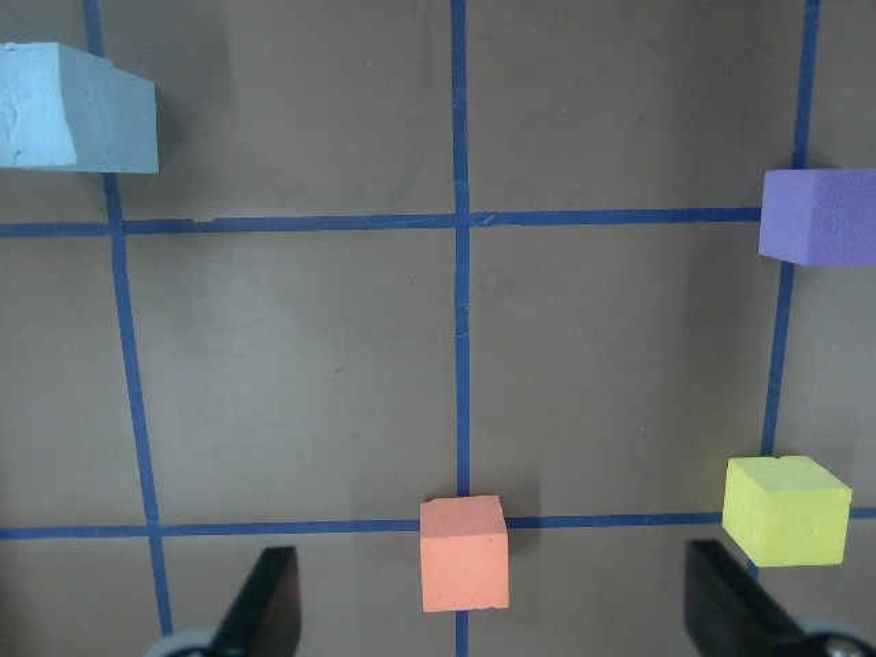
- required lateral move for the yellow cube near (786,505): Right.
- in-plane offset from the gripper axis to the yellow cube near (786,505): Right: 23 centimeters, down: 9 centimeters.
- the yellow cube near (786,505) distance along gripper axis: 27 centimeters.
